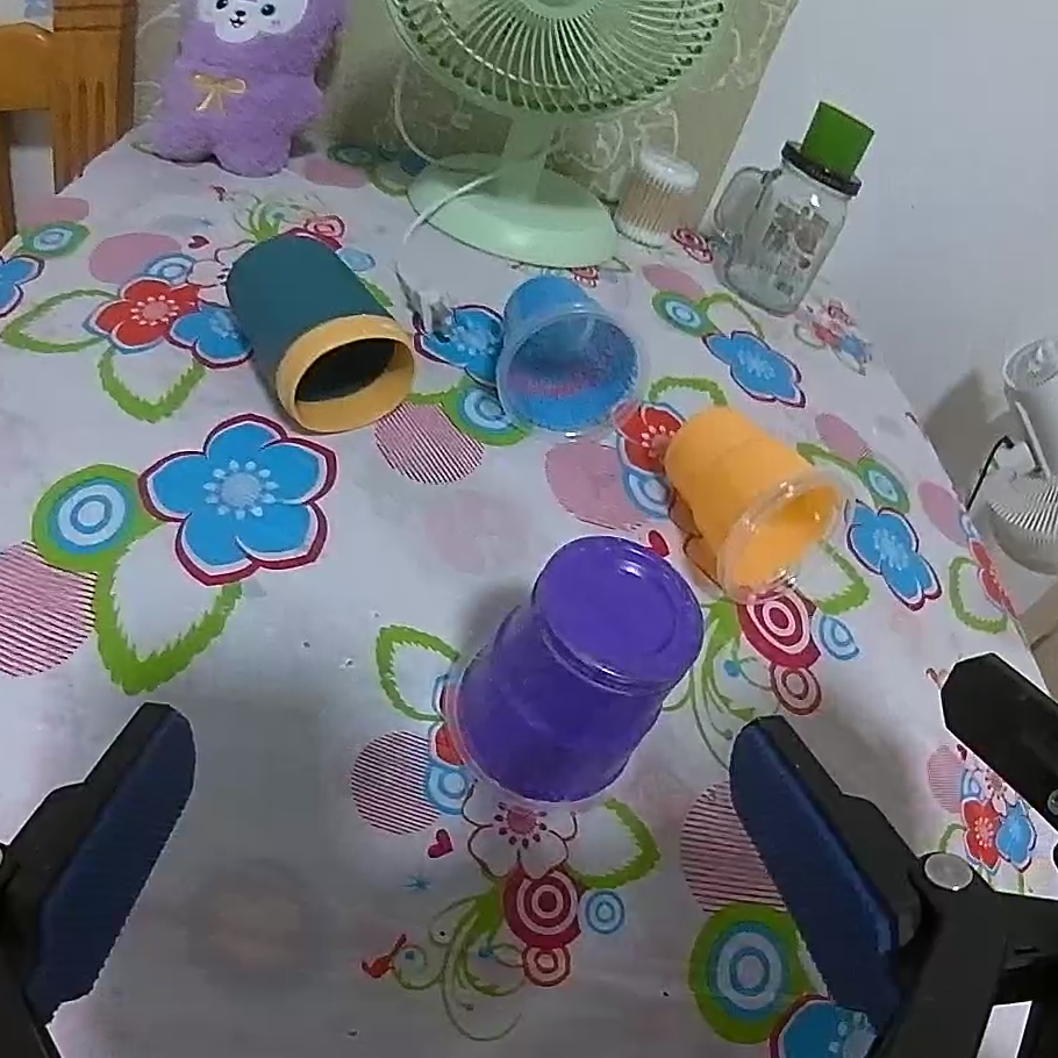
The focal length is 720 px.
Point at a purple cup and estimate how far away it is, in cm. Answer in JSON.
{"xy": [572, 674], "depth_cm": 19.5}
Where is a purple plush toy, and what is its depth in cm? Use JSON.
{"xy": [252, 47], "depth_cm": 43.8}
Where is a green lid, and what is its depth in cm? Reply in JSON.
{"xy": [837, 138], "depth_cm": 45.1}
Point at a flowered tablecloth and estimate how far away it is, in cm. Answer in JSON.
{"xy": [264, 657], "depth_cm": 25.4}
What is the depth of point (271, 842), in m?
0.210
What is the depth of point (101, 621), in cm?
24.5
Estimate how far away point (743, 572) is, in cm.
33.4
